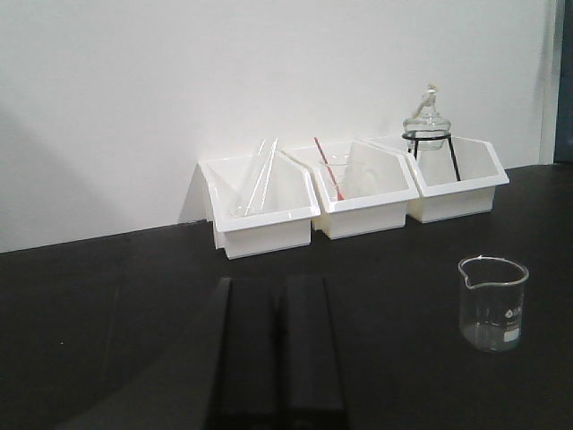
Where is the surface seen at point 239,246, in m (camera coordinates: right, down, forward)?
(-0.054, 0.076, 0.648)

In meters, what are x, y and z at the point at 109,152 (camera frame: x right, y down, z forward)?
(-0.289, -0.073, 0.770)

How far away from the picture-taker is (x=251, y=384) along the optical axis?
80mm

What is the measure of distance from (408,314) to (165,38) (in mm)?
578

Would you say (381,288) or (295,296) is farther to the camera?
(381,288)

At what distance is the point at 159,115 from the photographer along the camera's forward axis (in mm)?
776

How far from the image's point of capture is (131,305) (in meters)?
0.549

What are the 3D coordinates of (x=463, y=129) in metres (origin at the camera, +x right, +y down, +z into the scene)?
(0.396, -0.139, 0.944)

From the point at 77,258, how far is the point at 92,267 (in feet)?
0.179

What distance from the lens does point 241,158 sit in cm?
82.8

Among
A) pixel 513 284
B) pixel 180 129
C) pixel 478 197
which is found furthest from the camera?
pixel 180 129

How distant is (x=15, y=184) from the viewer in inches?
29.25

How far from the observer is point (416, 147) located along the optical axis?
2.494 ft

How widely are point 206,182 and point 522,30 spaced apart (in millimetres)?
736

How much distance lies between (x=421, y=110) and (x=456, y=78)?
0.213 metres

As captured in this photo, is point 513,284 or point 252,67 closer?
point 513,284

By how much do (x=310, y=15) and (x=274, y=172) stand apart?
0.289m

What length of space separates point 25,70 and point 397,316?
663 millimetres

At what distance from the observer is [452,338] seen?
1.424ft

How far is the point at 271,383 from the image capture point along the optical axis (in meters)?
0.080

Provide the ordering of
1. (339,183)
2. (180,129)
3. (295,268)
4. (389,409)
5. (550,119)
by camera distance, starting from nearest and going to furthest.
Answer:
1. (389,409)
2. (295,268)
3. (180,129)
4. (339,183)
5. (550,119)

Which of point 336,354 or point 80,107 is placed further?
point 80,107

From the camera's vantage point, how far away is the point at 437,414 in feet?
1.130
